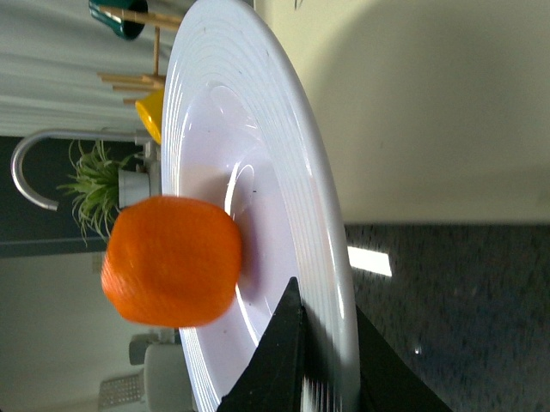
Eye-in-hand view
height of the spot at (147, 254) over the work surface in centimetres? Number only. 12.5
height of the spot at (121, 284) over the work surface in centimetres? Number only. 13.8
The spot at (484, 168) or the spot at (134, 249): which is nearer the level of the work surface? spot at (484, 168)
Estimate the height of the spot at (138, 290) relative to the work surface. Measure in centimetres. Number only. 13.1
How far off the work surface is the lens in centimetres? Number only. 13.6
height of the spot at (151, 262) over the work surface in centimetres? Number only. 12.4
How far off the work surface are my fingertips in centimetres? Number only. 8.9
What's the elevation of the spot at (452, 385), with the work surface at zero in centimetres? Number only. 0.0
